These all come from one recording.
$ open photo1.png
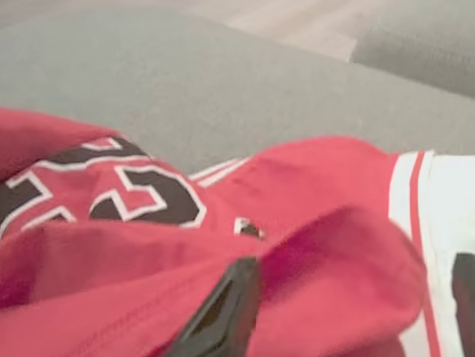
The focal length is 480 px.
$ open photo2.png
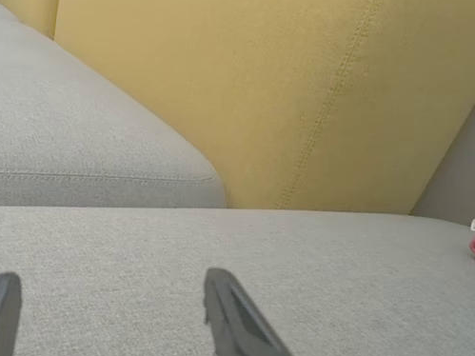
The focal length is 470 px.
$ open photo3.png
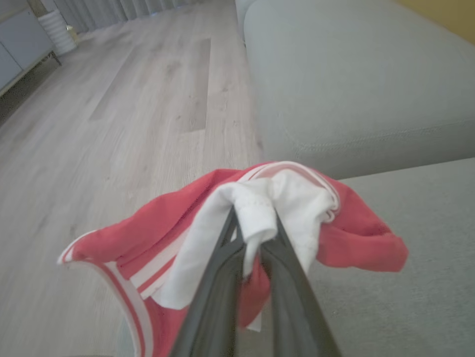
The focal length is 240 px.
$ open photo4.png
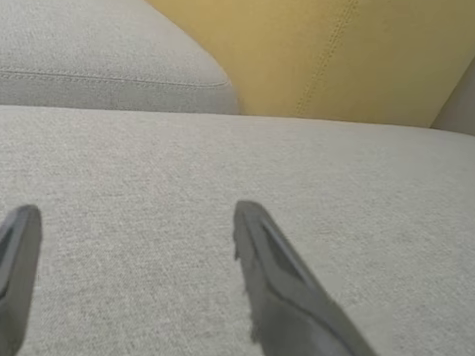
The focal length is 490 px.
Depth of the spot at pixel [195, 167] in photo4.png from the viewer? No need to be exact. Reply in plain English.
About 31 centimetres from the camera.

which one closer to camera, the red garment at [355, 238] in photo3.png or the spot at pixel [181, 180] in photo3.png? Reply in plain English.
Going with the red garment at [355, 238] in photo3.png.

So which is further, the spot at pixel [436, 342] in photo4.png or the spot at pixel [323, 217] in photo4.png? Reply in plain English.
It's the spot at pixel [323, 217] in photo4.png.

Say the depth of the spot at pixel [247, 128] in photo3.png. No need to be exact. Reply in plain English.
I'd say 111 centimetres.

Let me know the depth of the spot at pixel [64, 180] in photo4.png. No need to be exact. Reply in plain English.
Approximately 24 centimetres.

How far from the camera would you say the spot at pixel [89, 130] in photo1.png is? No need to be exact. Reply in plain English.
Roughly 23 centimetres from the viewpoint.

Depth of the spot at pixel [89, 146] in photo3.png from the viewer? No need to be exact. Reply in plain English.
I'd say 129 centimetres.

